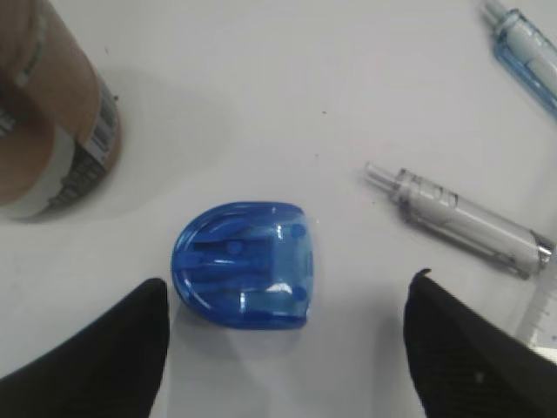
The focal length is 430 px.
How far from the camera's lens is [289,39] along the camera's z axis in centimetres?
16.7

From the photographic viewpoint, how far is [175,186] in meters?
0.149

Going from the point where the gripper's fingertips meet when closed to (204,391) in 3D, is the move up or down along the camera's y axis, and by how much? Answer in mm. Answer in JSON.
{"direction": "down", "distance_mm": 27}

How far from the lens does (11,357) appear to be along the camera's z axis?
0.133 metres

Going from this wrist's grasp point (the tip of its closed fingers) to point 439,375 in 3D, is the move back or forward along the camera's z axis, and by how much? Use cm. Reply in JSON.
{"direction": "back", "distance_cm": 2.3}

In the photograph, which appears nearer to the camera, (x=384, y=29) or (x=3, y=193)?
(x=3, y=193)

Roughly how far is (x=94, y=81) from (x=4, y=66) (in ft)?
0.129

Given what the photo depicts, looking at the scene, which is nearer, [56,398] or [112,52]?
[56,398]

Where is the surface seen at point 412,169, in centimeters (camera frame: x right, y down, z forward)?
(4.6, -0.9, 14.9)

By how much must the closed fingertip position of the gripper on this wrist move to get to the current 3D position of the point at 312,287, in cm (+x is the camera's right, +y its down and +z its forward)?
(0.8, -0.3, 1.1)

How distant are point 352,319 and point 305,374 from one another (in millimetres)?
22

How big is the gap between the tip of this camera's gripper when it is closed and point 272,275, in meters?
0.010

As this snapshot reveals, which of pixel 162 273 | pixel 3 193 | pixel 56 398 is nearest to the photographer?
pixel 56 398

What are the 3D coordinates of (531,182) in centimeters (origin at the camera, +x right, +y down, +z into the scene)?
(8.5, -0.4, 14.6)

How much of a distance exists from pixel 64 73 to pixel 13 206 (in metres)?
0.043

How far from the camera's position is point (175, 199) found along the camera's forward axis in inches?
5.82

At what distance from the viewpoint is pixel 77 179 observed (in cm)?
13.4

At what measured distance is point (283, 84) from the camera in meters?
0.161

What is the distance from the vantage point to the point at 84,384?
2.86 inches

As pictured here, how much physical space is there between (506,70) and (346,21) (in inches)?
2.45

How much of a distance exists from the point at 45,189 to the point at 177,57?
7.1cm

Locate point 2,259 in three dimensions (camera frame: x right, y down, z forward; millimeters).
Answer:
(-92, 22, 143)

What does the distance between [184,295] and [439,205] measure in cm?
8.2

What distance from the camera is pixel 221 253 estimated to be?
0.125m

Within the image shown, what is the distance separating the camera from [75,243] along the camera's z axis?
14.4 centimetres

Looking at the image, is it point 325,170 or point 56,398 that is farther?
point 325,170

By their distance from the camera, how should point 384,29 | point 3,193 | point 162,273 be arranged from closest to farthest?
point 3,193 < point 162,273 < point 384,29
